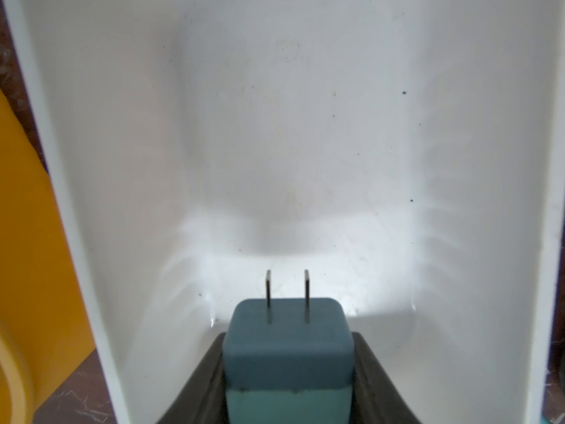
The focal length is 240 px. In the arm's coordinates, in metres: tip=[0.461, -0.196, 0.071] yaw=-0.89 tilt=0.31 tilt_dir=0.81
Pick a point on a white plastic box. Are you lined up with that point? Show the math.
White plastic box: at (243, 147)
Where the gripper would land: (290, 345)
Gap right in the picture ≈ -0.029 m
Gap up in the picture ≈ 0.076 m
Picture right, in the arm's axes = (cos(yaw), sin(yaw)) = (cos(-0.89), sin(-0.89)) = (0.629, -0.777)
Picture up, in the arm's axes = (-sin(yaw), cos(yaw)) = (0.777, 0.629)
Move = gap right * picture right + gap up * picture up = -0.029 * (0.629, -0.777) + 0.076 * (0.777, 0.629) = (0.041, 0.070) m
Goal = tip + move = (0.461, -0.196) + (0.041, 0.070) = (0.502, -0.126) m
Distance to move = sqrt(0.041^2 + 0.070^2) = 0.081 m
Lined up (within 0.02 m)? 0.081 >= 0.02, so no
